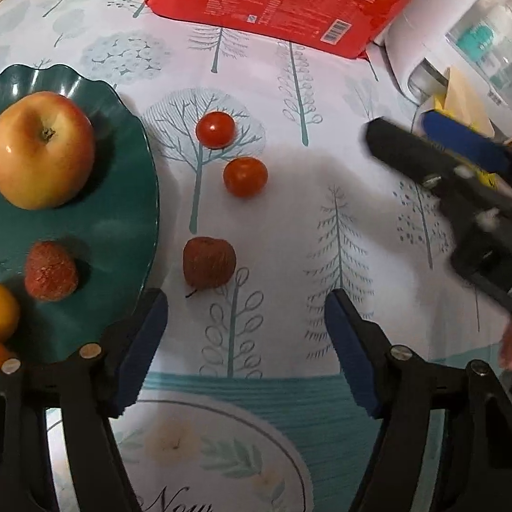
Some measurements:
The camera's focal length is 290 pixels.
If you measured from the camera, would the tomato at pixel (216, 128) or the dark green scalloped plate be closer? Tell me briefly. The dark green scalloped plate, I think.
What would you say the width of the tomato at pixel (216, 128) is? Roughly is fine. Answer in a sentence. That'd be about 28 mm.
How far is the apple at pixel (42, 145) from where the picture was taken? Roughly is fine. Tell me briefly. Approximately 117 mm.
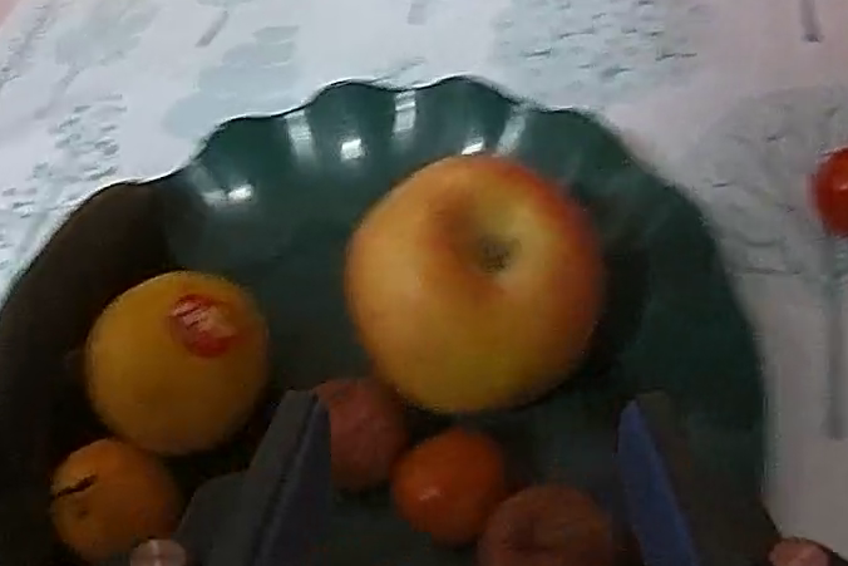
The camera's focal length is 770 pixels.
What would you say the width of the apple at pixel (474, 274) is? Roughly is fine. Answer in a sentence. That'd be about 63 mm.
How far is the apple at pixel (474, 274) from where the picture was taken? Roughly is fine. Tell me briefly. Approximately 175 mm.
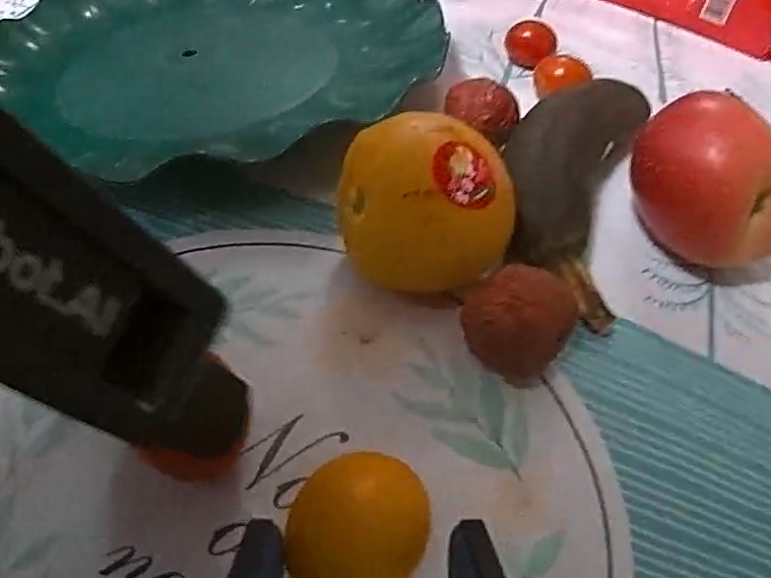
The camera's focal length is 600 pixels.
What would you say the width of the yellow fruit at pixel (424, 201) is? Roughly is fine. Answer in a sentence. That'd be about 52 mm.
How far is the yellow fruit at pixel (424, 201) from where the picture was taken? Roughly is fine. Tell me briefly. Approximately 150 mm.
